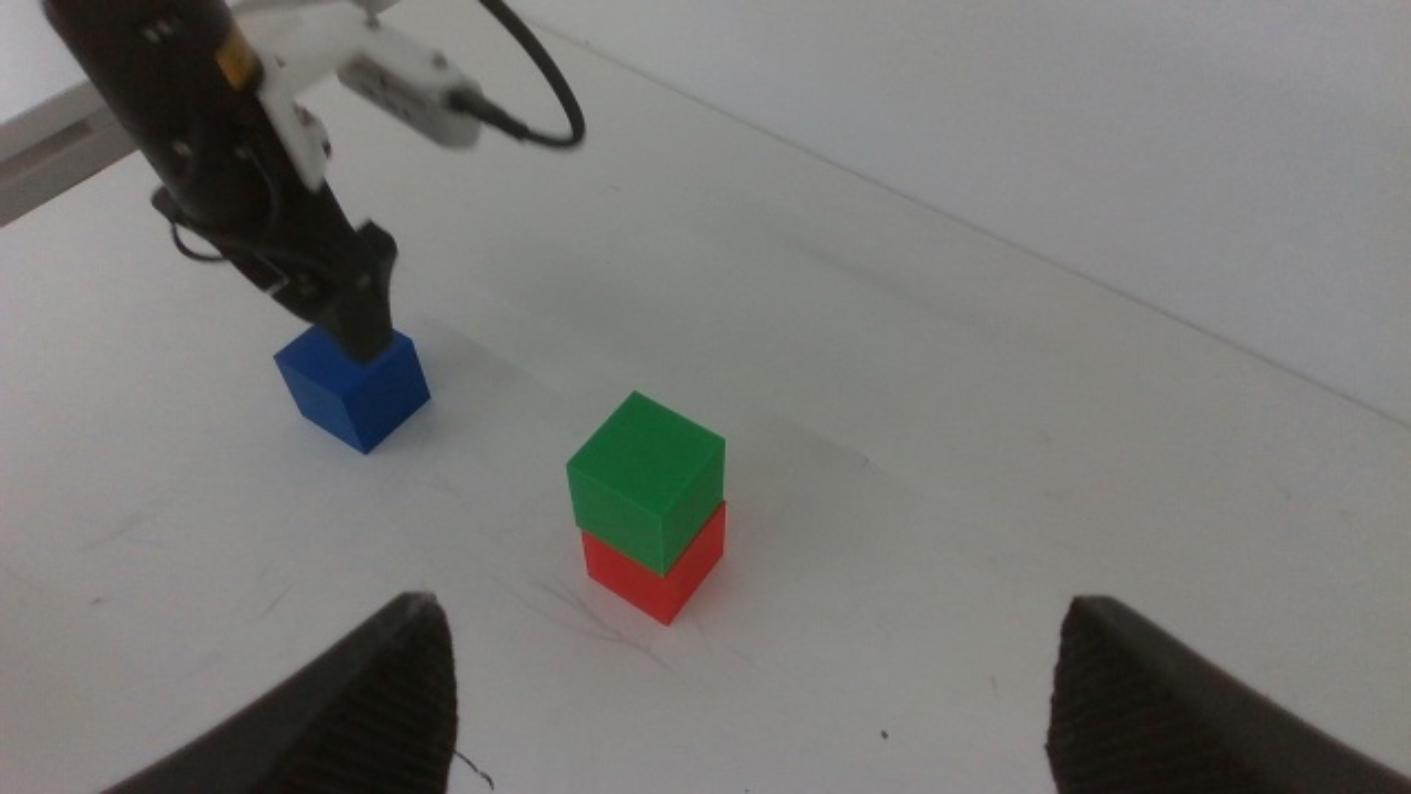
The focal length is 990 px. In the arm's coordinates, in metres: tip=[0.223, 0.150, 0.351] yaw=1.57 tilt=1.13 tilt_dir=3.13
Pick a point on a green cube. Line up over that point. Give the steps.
Green cube: at (649, 464)
Spot straight below the gripper: below the image
Error right in the image ≈ -0.025 m
Error up in the image ≈ 0.220 m
Image right, in the arm's axes = (cos(yaw), sin(yaw)) = (cos(1.57), sin(1.57)) = (0.001, 1.000)
Image up, in the arm's axes = (-sin(yaw), cos(yaw)) = (-1.000, 0.001)
Move = error right × image right + error up × image up = -0.025 × (0.001, 1.000) + 0.220 × (-1.000, 0.001) = (-0.220, -0.025) m
Goal = tip + move = (0.223, 0.150) + (-0.220, -0.025) = (0.003, 0.125) m
Length of the move = √((-0.220)² + (-0.025)²) = 0.221 m
Lined up to begin with (within 0.02 m)? 0.221 ≥ 0.02, so no
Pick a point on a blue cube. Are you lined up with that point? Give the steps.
Blue cube: at (356, 398)
Spot straight below the gripper: below the image
Error right in the image ≈ -0.179 m
Error up in the image ≈ 0.300 m
Image right, in the arm's axes = (cos(yaw), sin(yaw)) = (cos(1.57), sin(1.57)) = (0.001, 1.000)
Image up, in the arm's axes = (-sin(yaw), cos(yaw)) = (-1.000, 0.001)
Move = error right × image right + error up × image up = -0.179 × (0.001, 1.000) + 0.300 × (-1.000, 0.001) = (-0.300, -0.179) m
Goal = tip + move = (0.223, 0.150) + (-0.300, -0.179) = (-0.077, -0.029) m
Length of the move = √((-0.300)² + (-0.179)²) = 0.349 m
Lined up (within 0.02 m)? 0.349 ≥ 0.02, so no
